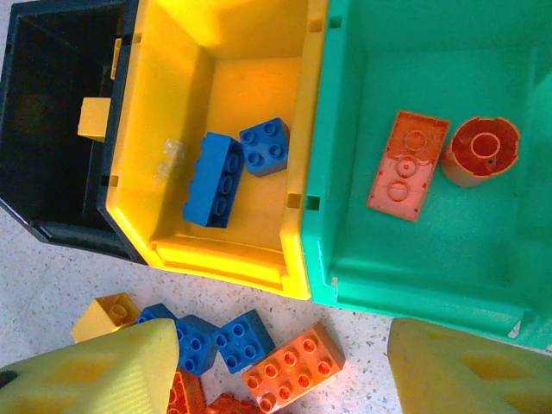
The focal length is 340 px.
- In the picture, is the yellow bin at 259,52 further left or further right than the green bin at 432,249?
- Left
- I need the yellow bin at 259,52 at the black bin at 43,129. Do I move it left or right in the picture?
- Left
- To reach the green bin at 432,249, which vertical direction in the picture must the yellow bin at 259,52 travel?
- Down
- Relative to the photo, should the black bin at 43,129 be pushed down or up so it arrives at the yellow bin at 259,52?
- Up
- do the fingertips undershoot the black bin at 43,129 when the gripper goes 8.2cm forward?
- Yes
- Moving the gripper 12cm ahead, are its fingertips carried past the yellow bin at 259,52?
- No
